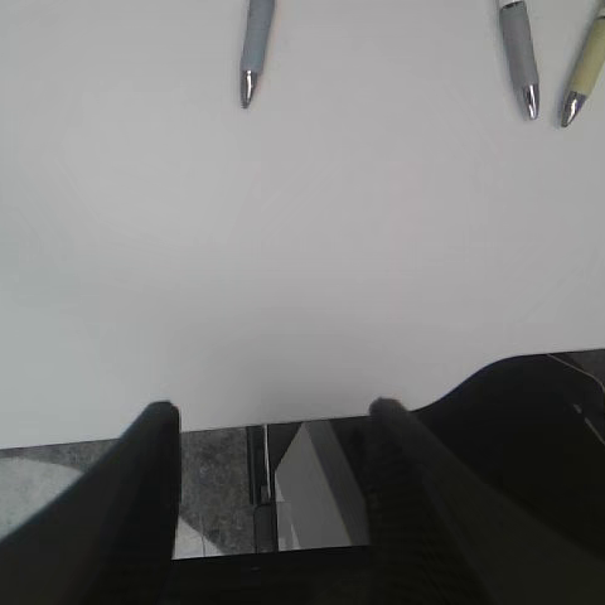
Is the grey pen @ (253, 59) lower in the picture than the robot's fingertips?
no

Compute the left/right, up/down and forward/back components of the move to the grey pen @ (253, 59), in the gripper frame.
left by 8 millimeters, up by 66 millimeters, forward by 210 millimeters

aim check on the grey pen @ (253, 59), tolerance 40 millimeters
no

